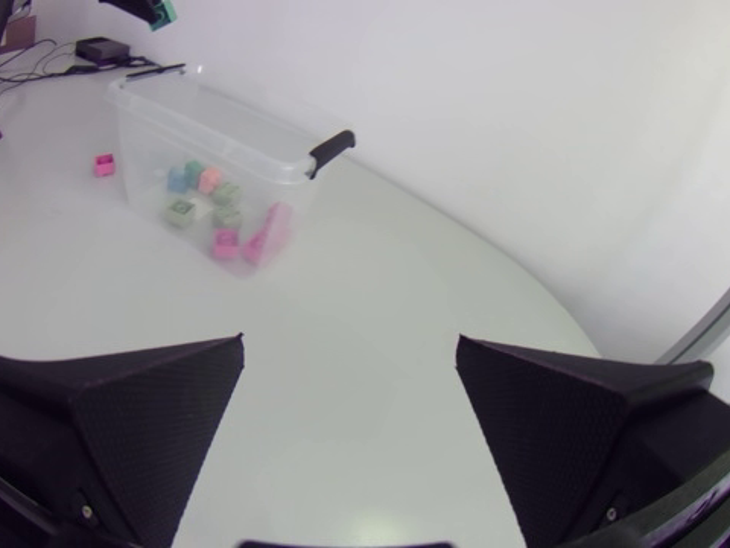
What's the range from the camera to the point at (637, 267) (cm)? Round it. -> I'd say 63 centimeters.
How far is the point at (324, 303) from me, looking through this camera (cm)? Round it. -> 43 centimeters.
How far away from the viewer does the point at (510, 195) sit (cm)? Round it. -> Its depth is about 68 centimeters.
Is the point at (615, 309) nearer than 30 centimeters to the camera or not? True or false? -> false
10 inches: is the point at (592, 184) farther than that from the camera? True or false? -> true
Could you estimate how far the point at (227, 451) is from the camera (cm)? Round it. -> The depth is 26 centimeters.
